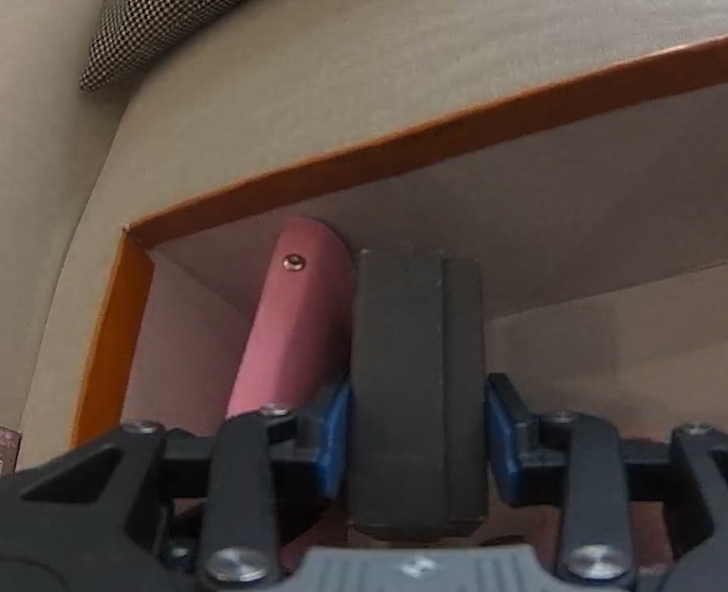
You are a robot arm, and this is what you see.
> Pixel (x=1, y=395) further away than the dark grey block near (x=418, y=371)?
Yes.
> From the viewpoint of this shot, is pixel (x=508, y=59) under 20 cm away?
No.
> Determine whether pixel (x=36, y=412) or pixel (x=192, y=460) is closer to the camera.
Going with pixel (x=192, y=460).
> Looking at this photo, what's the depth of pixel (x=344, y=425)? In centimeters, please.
It's about 12.1 cm away.
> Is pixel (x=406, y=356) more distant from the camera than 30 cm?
No.
